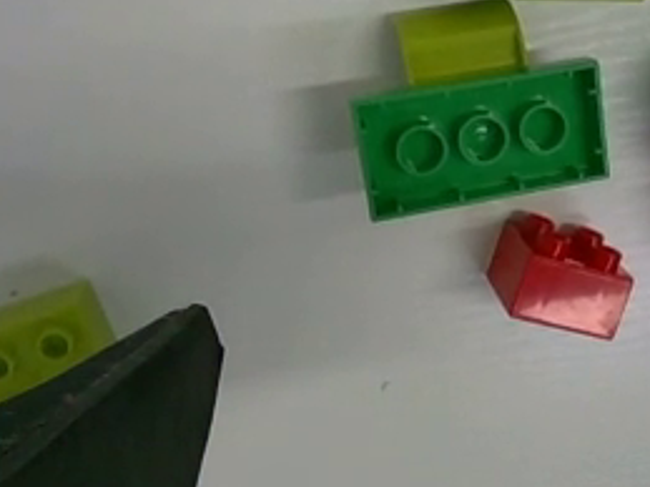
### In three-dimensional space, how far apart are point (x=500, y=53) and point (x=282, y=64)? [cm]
5.9

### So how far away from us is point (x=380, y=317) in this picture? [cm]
29.3

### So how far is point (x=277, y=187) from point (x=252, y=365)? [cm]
5.4

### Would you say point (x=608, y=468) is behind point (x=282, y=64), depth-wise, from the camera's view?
Yes

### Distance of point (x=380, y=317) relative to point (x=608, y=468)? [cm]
9.4

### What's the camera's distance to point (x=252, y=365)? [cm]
29.6

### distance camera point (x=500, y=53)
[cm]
25.0

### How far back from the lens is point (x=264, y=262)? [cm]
28.6

